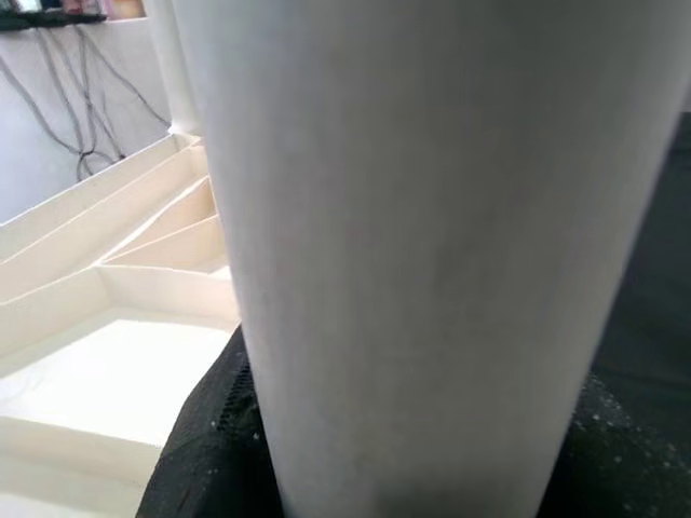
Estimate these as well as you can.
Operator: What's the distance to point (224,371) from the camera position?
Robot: 6.9 centimetres.
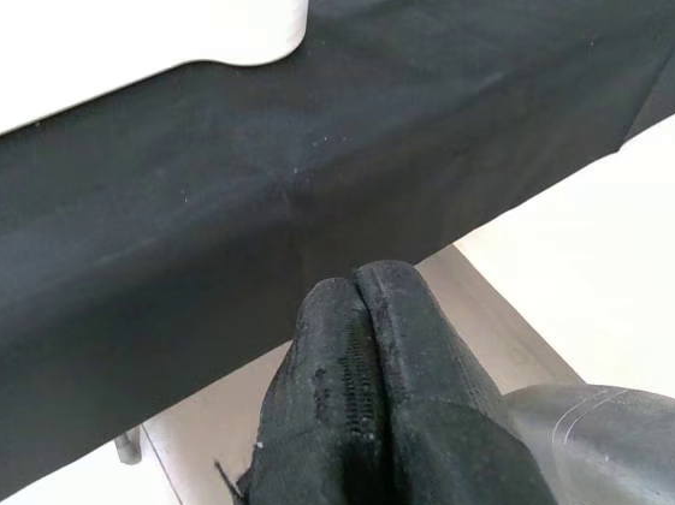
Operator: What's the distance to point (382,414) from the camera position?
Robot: 6.2 centimetres.
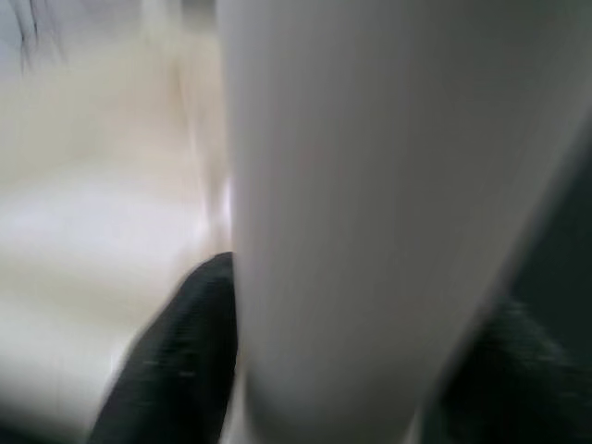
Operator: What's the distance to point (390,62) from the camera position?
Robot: 4.1 centimetres.
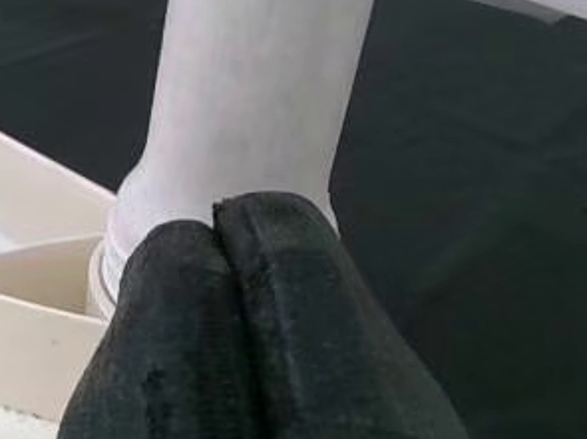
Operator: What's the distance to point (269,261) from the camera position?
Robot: 7.5 centimetres.
